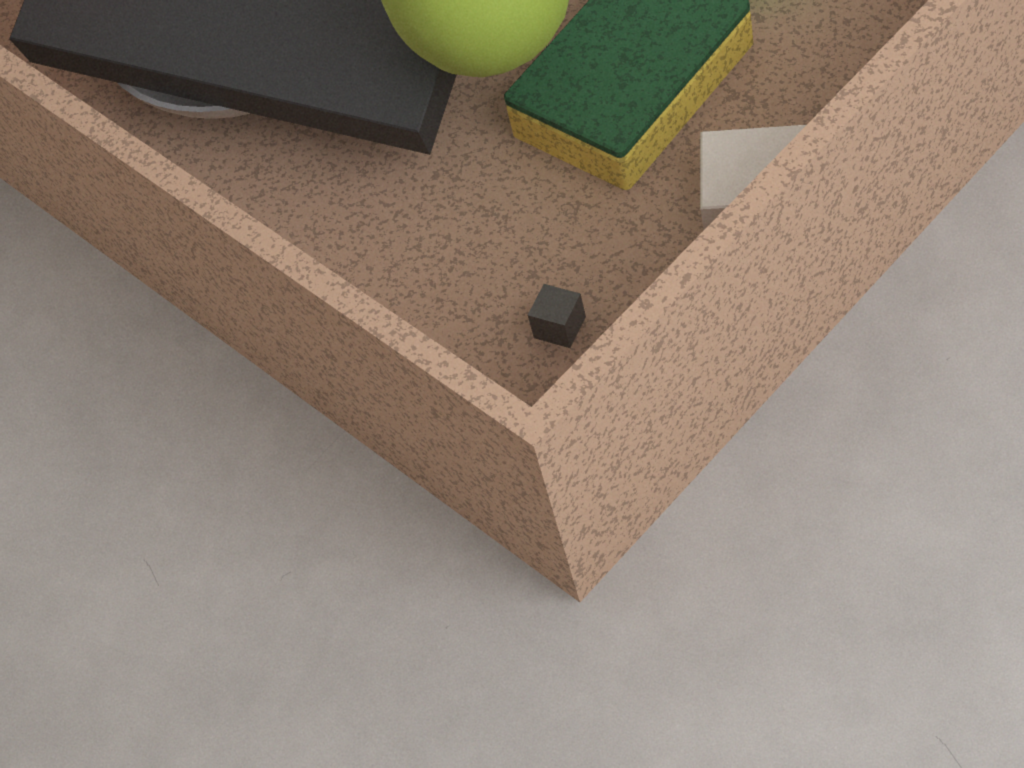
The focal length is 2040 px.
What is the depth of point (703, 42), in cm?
92.9
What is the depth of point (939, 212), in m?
0.90
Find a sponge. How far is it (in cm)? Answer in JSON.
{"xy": [626, 81], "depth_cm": 92.4}
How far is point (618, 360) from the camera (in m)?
0.73
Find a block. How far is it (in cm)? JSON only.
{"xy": [556, 315], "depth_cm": 87.3}
